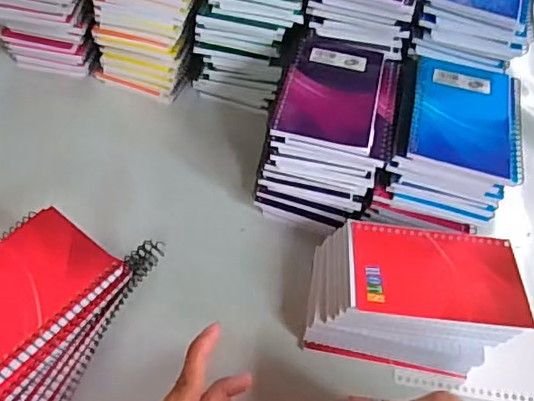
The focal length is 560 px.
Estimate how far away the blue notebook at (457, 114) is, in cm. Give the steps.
Edge pixels: (418, 59), (518, 185)
Real size ≈ 13.6 cm
Apparent size = sqrt((518 - 418)^2 + (185 - 59)^2) = 161 px
Depth = focal length * real size / apparent size = 560 * 13.6 / 161 = 47.3 cm
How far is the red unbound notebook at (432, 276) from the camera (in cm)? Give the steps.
Edge pixels: (352, 268), (525, 289)
Real size ≈ 13.4 cm
Apparent size = sqrt((525 - 352)^2 + (289 - 268)^2) = 174 px
Depth = focal length * real size / apparent size = 560 * 13.4 / 174 = 43.1 cm
